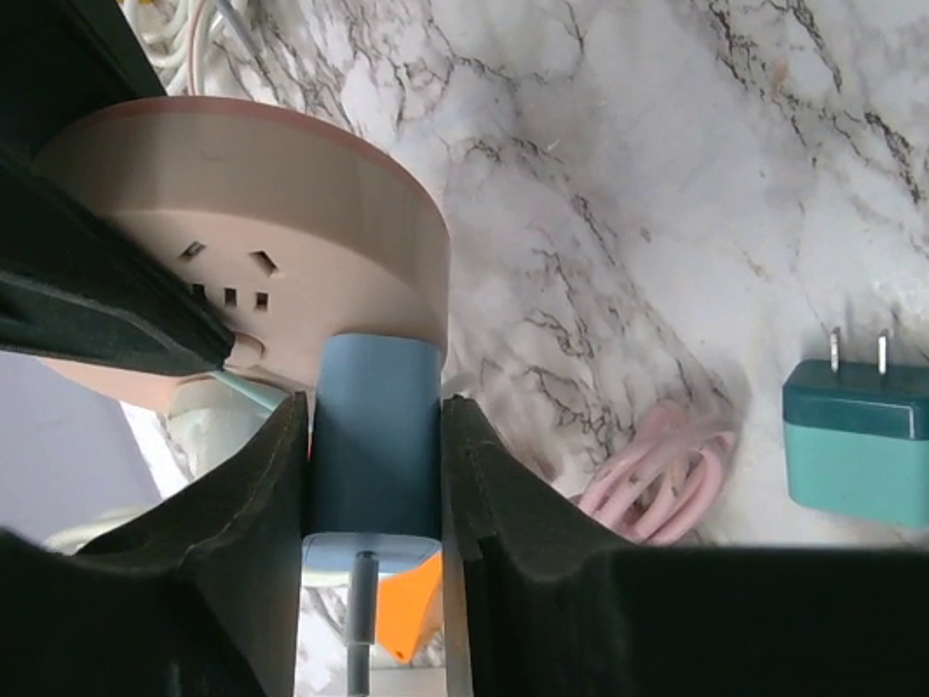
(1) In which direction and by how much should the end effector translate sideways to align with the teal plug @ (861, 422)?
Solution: 14.1 cm to the right, approximately.
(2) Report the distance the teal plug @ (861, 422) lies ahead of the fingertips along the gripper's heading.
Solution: Around 2.8 cm forward.
